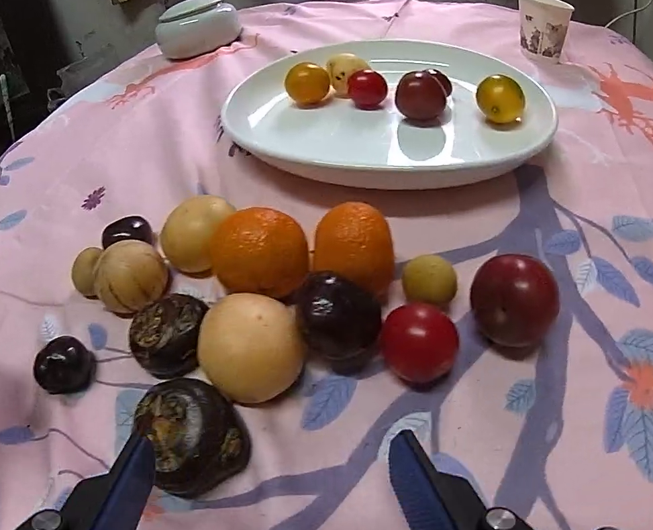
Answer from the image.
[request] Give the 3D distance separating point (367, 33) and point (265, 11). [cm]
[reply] 32.5
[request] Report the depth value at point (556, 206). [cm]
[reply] 22.8
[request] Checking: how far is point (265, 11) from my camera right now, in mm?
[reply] 716
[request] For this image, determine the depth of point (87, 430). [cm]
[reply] 15.6
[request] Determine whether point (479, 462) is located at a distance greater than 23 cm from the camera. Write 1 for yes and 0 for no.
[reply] 0
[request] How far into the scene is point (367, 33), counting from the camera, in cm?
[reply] 51.6
